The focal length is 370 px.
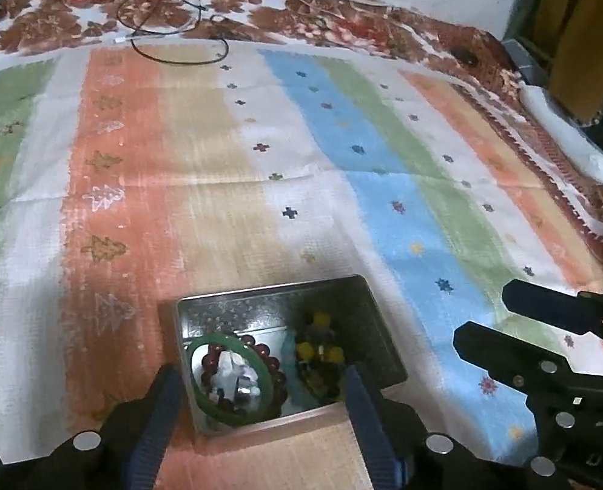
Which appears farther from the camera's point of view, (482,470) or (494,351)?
(494,351)

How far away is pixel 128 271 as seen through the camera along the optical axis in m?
0.291

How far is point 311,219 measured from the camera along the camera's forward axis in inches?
15.41

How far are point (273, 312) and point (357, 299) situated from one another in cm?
6.4

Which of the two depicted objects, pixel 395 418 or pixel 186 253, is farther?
pixel 186 253

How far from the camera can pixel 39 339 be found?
22.5cm

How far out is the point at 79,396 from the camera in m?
0.210

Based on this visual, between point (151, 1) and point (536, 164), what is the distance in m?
0.961

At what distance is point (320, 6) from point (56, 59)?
673 mm

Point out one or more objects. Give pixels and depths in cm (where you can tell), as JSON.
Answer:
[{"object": "green bangle", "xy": [199, 359]}, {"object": "metal tin", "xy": [353, 299], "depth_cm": 28.3}, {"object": "dark red bead bracelet", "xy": [272, 365]}, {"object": "striped cloth", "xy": [196, 184], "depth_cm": 38.1}]

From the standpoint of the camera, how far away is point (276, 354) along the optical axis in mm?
285

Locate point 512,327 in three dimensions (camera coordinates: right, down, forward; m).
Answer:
(0.245, 0.088, 0.374)

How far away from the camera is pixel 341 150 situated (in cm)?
49.1

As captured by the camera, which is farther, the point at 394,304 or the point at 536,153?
the point at 536,153

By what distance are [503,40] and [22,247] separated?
1.561 meters

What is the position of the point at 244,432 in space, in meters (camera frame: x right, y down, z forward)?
(-0.030, 0.102, 0.185)

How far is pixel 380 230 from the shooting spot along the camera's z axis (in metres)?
0.410

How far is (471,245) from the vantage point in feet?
1.470
